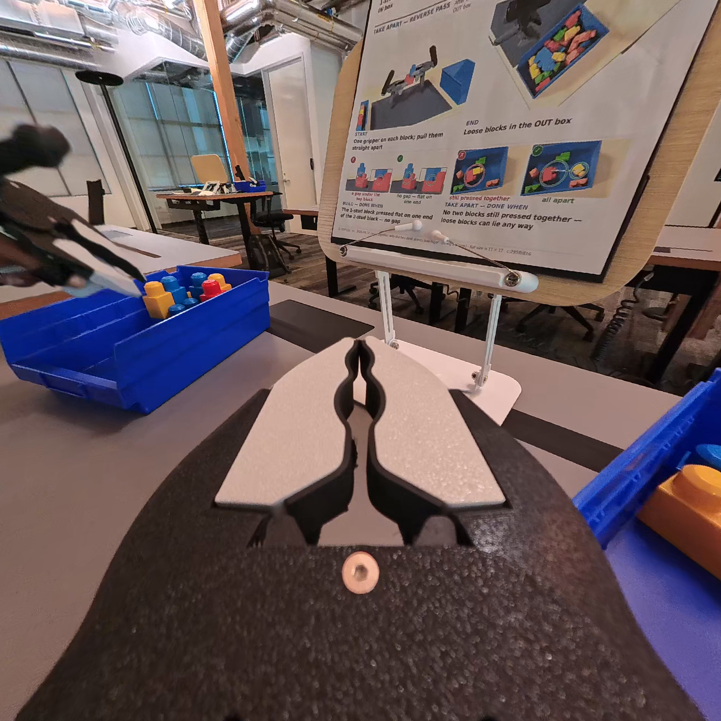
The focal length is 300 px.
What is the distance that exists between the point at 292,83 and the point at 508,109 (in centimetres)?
602.5

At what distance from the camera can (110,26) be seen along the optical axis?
422.5 cm

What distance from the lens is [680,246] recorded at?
1.181 m

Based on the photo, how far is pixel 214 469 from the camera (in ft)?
0.232

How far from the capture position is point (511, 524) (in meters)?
0.060

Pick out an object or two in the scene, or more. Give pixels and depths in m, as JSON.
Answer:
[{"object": "instruction sheet", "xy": [507, 136], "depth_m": 0.249}, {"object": "grey table", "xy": [97, 487], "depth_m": 0.284}]

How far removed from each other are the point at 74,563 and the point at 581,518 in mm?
332

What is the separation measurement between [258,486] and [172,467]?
29.9 cm

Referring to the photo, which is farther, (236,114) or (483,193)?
(236,114)

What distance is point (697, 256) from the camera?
3.456 ft

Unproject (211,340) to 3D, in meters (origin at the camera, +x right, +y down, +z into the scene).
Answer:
(-0.217, -0.029, 0.440)

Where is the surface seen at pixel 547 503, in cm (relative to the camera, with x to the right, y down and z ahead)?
(3.9, 3.0, 6.4)

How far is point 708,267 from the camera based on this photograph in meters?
1.024

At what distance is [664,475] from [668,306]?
8.915 ft

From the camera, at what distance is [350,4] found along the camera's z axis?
4028 mm

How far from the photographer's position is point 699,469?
21.0 cm

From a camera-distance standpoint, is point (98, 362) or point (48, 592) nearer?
point (48, 592)
